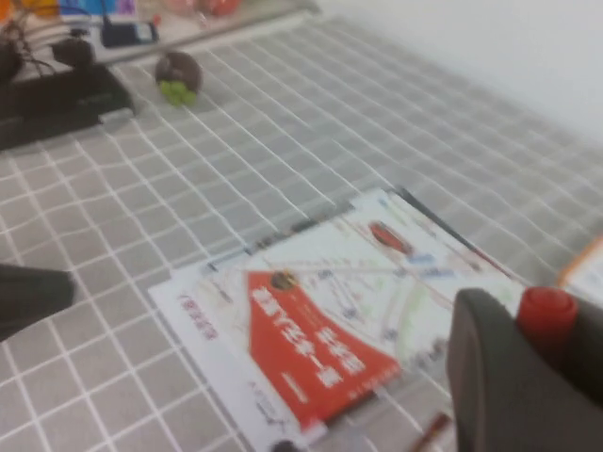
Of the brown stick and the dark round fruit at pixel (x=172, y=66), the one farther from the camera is the dark round fruit.
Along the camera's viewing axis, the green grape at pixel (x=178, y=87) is 79 cm out.
